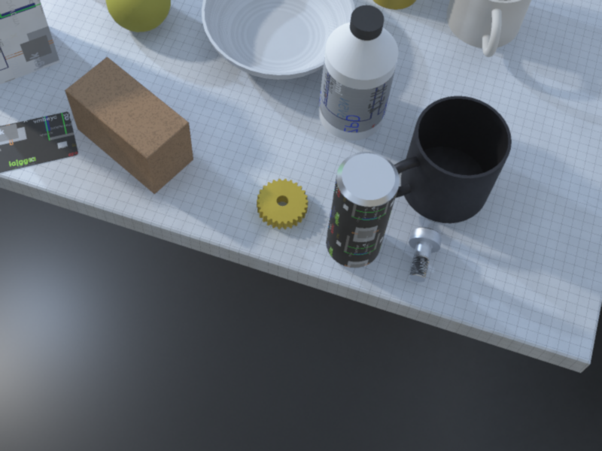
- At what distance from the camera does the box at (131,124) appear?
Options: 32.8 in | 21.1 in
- 32.8 in
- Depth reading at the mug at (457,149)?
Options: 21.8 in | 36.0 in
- 36.0 in
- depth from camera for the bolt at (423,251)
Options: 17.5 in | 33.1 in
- 33.1 in
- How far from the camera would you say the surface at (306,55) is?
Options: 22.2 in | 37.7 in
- 37.7 in
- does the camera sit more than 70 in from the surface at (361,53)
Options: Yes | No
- No
